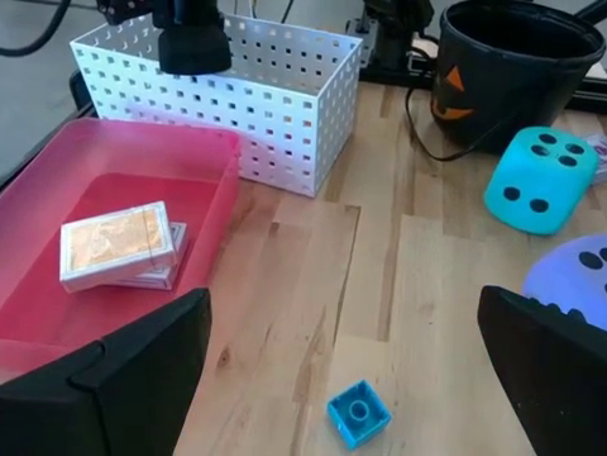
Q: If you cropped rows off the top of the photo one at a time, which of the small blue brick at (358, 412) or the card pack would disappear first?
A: the card pack
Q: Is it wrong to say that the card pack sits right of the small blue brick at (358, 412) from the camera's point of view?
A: yes
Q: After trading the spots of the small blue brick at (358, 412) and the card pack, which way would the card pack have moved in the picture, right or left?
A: right
